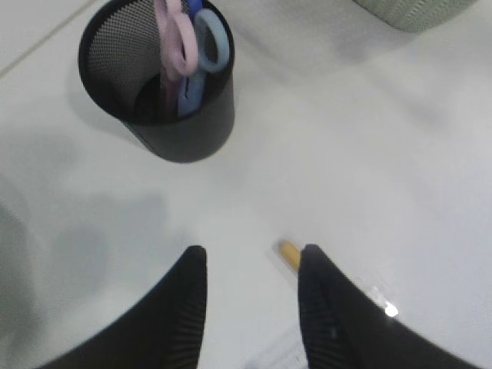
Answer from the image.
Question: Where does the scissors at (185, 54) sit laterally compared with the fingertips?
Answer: Left by 3.6 centimetres.

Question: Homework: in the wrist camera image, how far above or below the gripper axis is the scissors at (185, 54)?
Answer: Up by 5.9 centimetres.

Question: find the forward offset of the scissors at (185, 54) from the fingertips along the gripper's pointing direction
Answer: Approximately 11.1 centimetres.

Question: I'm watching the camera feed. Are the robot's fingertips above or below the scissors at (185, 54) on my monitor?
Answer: Below.

